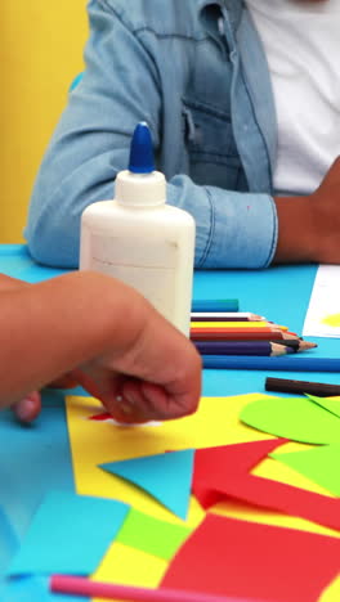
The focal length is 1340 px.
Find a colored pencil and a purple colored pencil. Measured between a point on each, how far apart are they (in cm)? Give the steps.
Colored pencil: pixel (238, 335), depth ≈ 76.8 cm
Purple colored pencil: pixel (241, 347), depth ≈ 76.0 cm
Gap across the image ≈ 0.7 cm
Depth gap = 76.8 - 76.0 = 0.8 cm
Total distance = sqrt(gap across the image^2 + depth gap^2) = sqrt(0.7^2 + 0.8^2) = 1.1 cm
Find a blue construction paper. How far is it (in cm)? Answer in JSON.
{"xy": [68, 535], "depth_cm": 57.0}
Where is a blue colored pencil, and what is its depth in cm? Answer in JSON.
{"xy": [272, 363], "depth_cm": 75.3}
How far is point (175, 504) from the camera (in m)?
0.600
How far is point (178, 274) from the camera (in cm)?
66.9
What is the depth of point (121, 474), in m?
0.620
